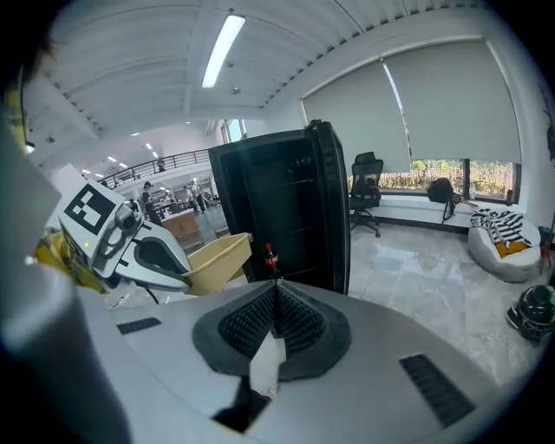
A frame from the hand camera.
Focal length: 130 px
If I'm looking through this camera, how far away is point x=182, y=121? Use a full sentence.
The camera sees point x=182, y=121 at a depth of 6.3 feet.

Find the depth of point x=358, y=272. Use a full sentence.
From the lens, point x=358, y=272 is about 3.3 feet away.

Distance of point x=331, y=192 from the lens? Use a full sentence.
The camera depth at point x=331, y=192 is 1.3 feet.

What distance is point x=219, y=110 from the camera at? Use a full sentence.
The range from the camera to point x=219, y=110 is 7.6 feet.

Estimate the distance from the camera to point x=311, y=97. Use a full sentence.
The camera is separated from point x=311, y=97 by 6.6 feet.

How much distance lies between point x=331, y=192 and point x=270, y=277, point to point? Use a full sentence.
From point x=331, y=192 to point x=270, y=277 it is 1.5 feet.

